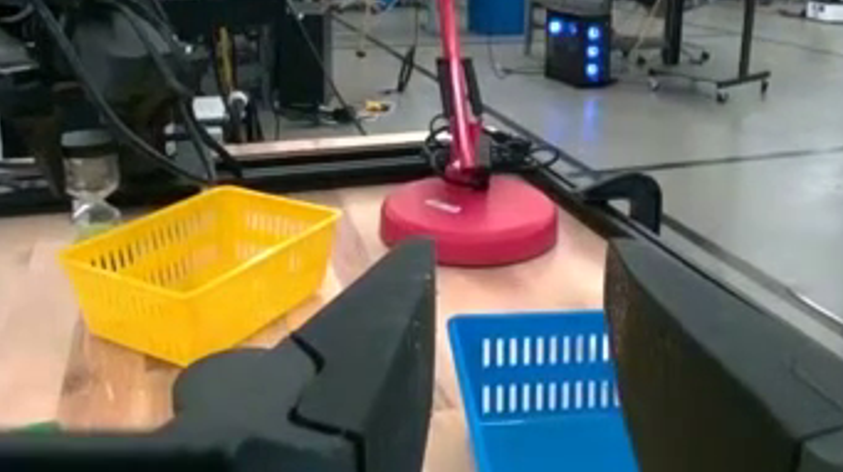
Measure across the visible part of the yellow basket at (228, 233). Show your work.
Actual size ≈ 16.2 cm
Edges: (87, 321), (335, 221)
Size in pixels = √((335 − 87)² + (321 − 221)²) = 267 px
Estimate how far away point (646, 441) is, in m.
0.089
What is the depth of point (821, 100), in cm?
479.0
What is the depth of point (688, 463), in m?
0.078
